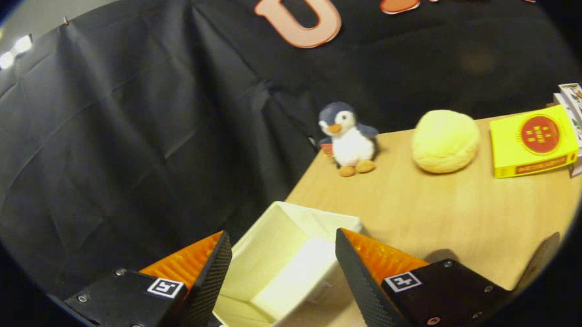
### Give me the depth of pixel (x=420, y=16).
Somewhere near 0.355 meters.

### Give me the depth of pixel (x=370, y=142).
Somewhere near 0.577 meters.

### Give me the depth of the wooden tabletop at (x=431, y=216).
Somewhere near 0.360 meters.

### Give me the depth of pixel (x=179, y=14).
Somewhere near 0.701 meters.

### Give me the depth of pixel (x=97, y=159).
Somewhere near 0.565 meters.

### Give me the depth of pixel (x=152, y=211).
Somewhere near 0.684 meters.

